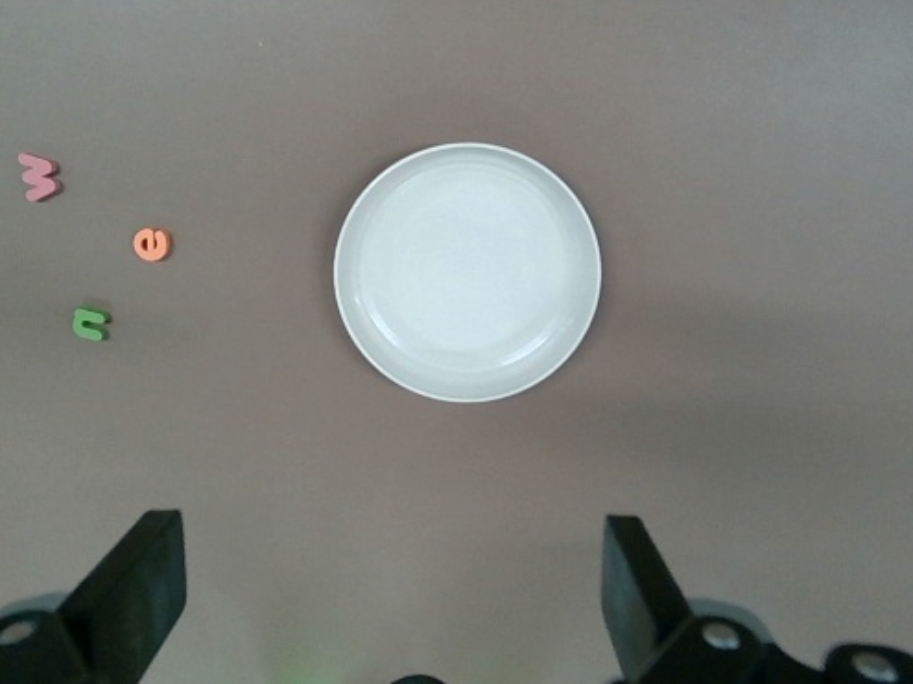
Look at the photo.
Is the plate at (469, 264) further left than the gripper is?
No

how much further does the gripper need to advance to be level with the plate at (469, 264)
It's 39.0 cm.

